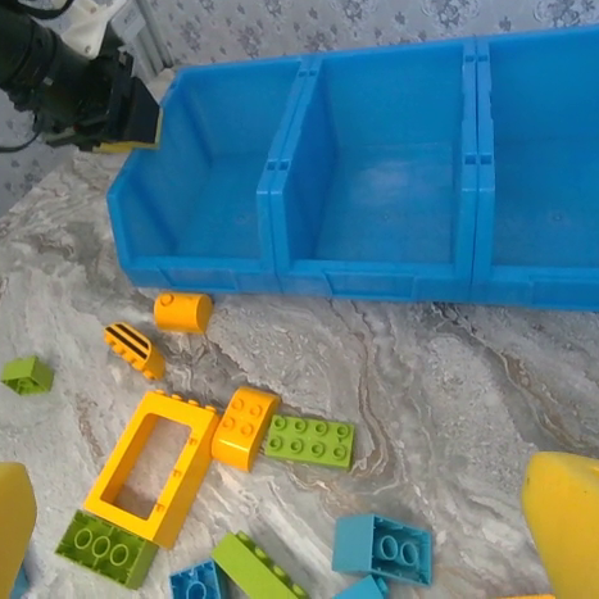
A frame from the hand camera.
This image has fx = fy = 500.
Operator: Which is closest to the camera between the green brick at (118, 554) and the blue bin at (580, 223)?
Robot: green brick
